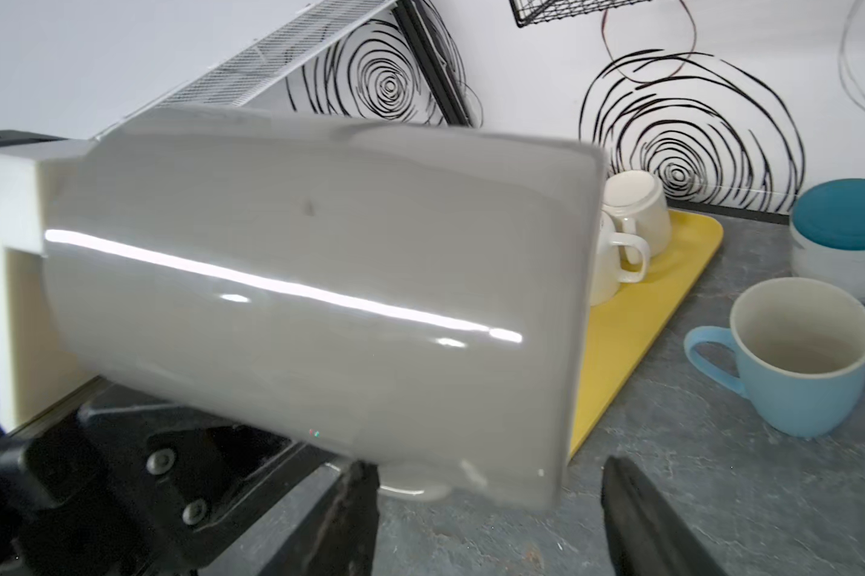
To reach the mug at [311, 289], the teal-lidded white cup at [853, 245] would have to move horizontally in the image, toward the left.
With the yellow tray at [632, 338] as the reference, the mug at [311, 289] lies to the left in the picture.
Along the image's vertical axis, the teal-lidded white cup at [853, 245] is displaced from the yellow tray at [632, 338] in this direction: up.
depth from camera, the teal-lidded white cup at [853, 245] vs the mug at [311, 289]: farther
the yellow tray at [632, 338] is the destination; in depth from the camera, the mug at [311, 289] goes farther
